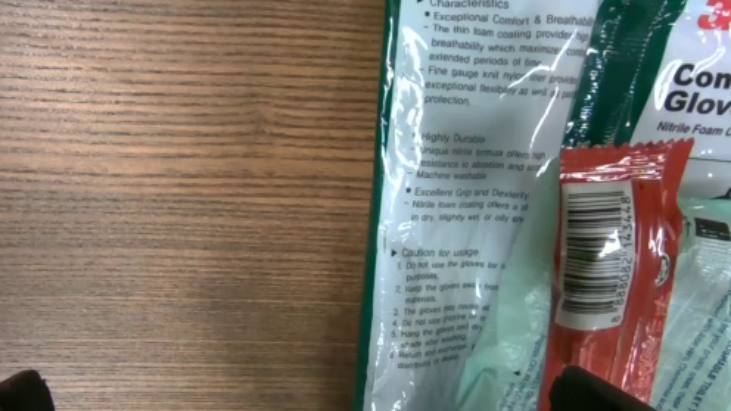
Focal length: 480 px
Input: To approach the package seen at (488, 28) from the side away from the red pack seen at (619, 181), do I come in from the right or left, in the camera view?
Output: left
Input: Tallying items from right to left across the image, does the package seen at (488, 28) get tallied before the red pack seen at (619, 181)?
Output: no
